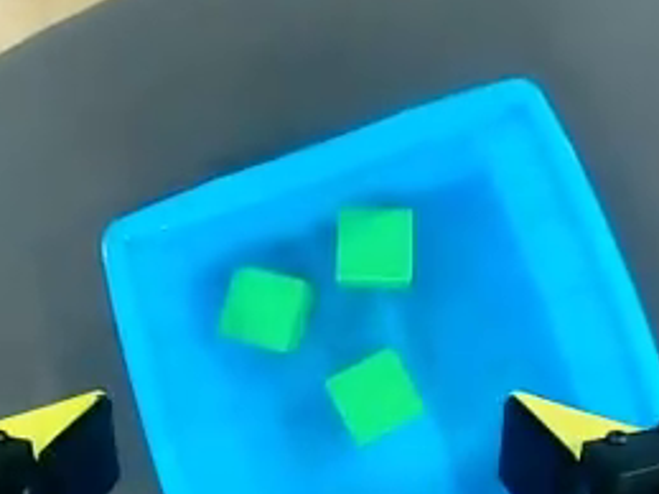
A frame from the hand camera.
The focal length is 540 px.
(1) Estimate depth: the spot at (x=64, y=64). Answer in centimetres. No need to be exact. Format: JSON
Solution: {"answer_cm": 29}
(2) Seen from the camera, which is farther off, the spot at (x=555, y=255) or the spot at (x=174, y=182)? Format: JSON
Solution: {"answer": "spot at (x=174, y=182)"}
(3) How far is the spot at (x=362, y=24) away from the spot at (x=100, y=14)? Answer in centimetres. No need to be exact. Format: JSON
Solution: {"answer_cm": 17}
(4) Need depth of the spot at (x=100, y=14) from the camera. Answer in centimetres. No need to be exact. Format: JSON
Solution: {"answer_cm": 29}
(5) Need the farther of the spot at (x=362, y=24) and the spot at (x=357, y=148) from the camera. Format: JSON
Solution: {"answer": "spot at (x=362, y=24)"}
